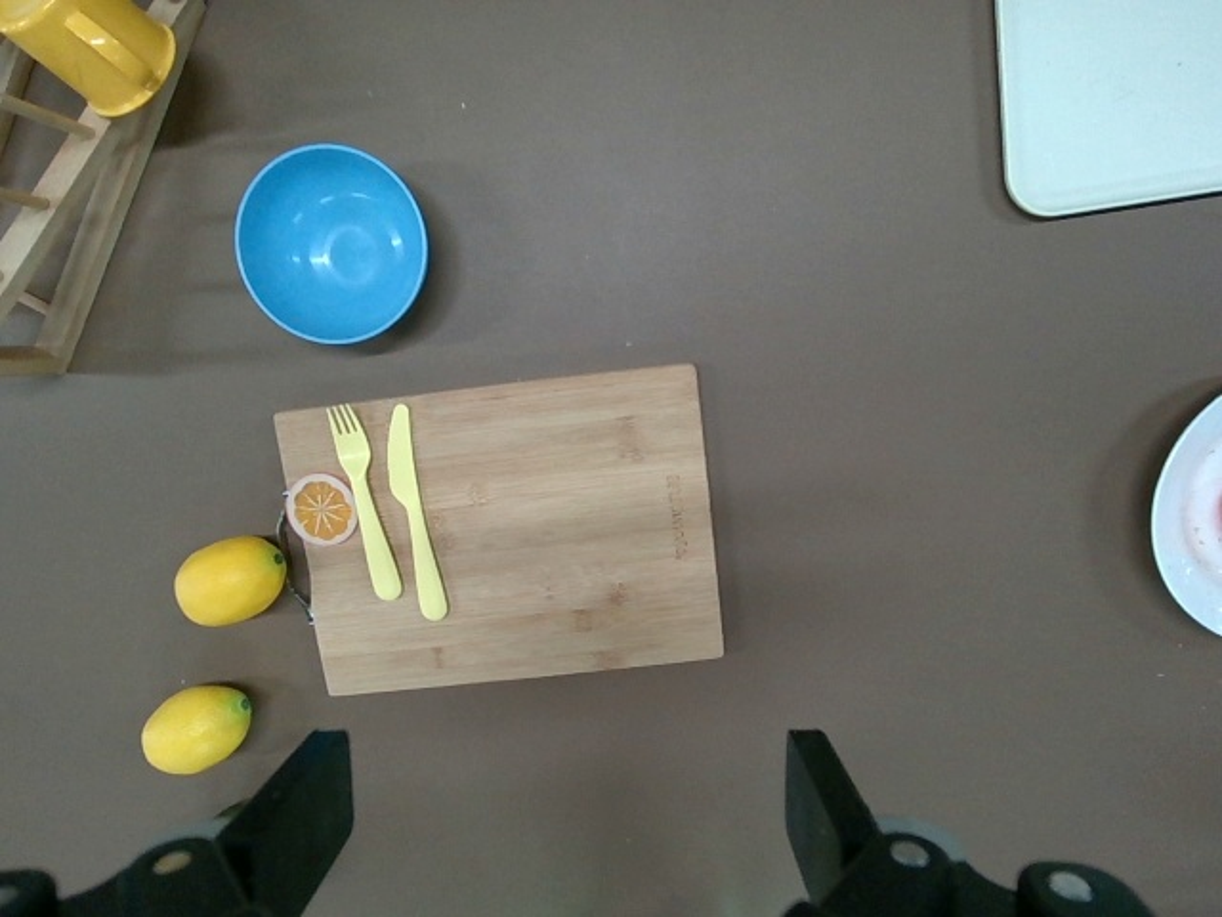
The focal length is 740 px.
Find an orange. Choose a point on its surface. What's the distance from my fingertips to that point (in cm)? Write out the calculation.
Where the fingertips would meet: pixel (570, 746), depth ≈ 16.4 cm
Orange: pixel (319, 505), depth ≈ 57.8 cm
Ahead = object depth − fingertip depth = 57.8 − 16.4 = 41.4 cm
Right of the fingertips ≈ -22.3 cm
Down from the fingertips ≈ -3.2 cm
Distance = √(ahead² + right² + down²) = √(41.4² + (-22.3)² + (-3.2)²) = 47.1 cm
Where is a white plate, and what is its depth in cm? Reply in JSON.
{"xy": [1186, 520], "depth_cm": 57.3}
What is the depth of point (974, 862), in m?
0.638
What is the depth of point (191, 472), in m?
0.592
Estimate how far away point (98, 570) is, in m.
0.607
